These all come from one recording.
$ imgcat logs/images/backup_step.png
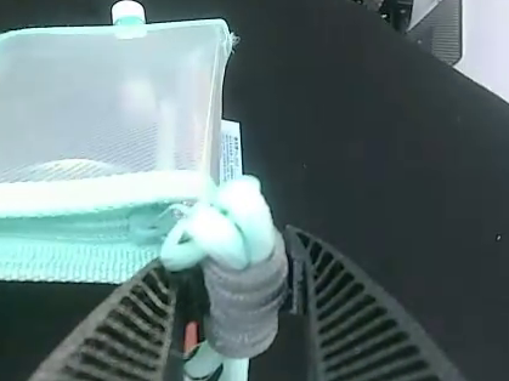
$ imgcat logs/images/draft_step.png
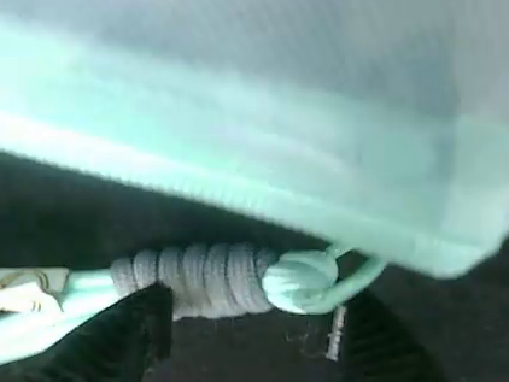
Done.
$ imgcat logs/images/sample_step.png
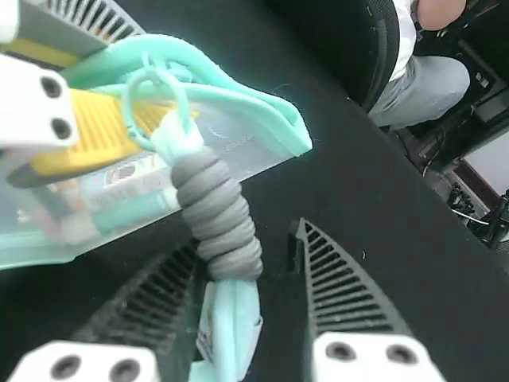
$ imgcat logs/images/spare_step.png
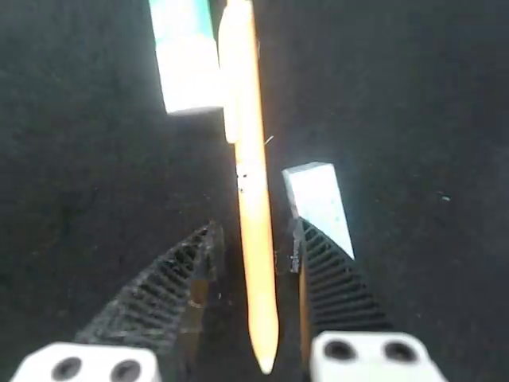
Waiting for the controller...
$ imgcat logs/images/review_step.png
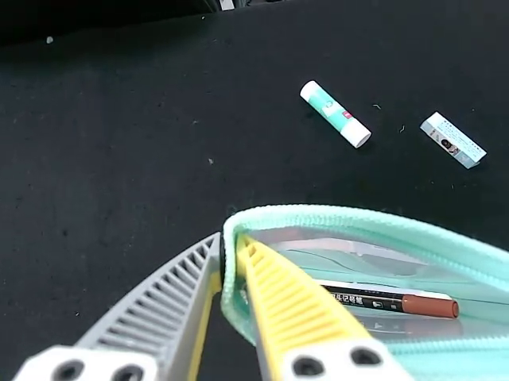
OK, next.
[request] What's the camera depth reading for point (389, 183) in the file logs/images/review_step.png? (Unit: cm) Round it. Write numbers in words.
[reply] twenty-nine centimetres
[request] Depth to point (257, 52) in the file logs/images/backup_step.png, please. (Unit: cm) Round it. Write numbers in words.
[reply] thirty-nine centimetres
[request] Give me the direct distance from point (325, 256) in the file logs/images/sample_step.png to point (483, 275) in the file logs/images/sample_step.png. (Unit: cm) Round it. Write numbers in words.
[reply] forty-three centimetres
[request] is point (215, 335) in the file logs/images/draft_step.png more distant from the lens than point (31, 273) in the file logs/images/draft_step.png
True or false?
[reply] true
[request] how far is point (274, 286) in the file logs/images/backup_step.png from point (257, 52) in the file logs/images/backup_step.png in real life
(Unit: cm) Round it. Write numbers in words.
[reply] thirty centimetres
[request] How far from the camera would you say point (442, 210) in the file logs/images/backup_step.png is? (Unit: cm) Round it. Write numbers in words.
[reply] forty centimetres
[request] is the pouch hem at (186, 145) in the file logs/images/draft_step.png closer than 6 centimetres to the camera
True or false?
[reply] false
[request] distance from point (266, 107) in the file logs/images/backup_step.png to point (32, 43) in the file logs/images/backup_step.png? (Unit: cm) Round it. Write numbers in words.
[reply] fifteen centimetres
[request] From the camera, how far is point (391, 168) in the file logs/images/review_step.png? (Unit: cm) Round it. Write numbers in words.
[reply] twenty-nine centimetres
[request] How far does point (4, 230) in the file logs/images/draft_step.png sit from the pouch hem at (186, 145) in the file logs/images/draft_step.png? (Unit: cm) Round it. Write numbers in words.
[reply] five centimetres
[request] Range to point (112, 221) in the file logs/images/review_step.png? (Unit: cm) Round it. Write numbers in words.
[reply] twenty-nine centimetres
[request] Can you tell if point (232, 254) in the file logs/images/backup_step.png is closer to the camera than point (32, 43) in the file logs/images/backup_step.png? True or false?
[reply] true
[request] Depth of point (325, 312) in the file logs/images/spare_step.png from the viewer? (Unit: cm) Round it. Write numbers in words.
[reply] nine centimetres
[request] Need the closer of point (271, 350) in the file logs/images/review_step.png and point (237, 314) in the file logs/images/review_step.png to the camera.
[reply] point (271, 350) in the file logs/images/review_step.png
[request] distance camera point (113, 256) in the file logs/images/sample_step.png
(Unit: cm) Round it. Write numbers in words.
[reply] thirty centimetres
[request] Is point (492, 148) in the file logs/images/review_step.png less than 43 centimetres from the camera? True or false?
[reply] true
